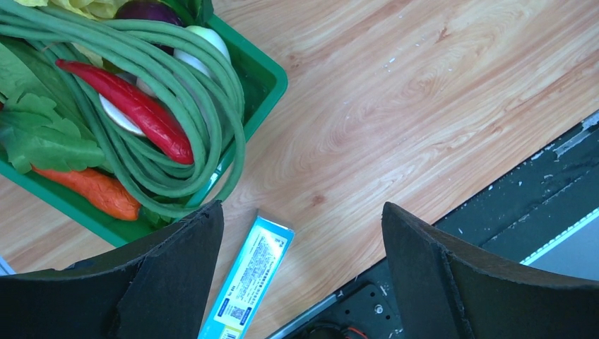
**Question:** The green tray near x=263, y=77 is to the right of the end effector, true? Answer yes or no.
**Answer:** No

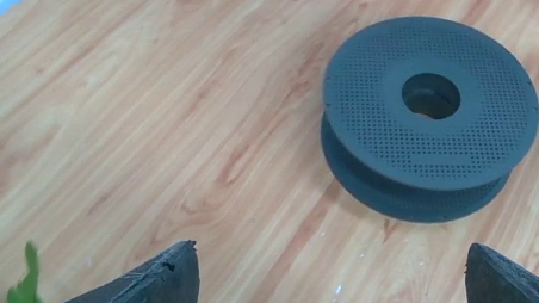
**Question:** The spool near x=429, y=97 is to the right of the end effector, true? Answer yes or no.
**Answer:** Yes

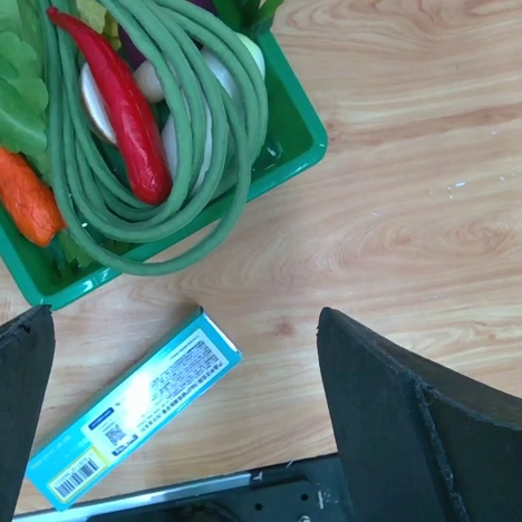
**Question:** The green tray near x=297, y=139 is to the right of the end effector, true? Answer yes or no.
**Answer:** Yes

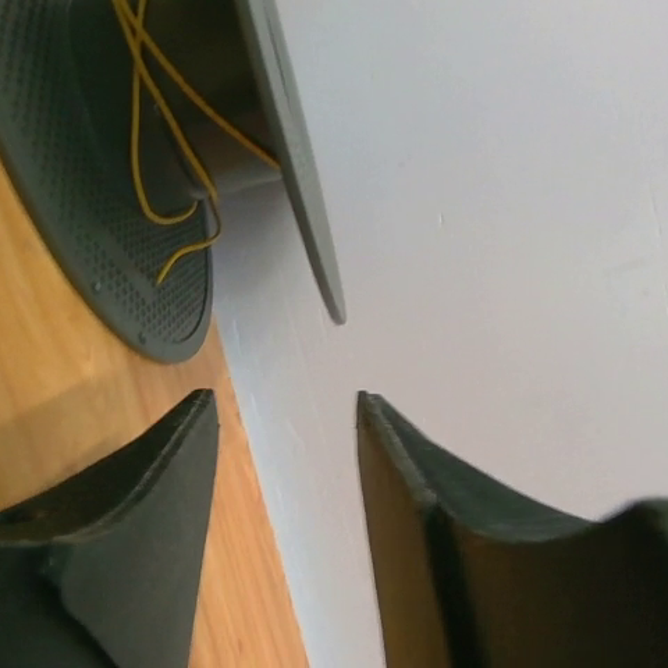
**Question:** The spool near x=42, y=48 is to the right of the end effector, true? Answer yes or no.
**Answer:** No

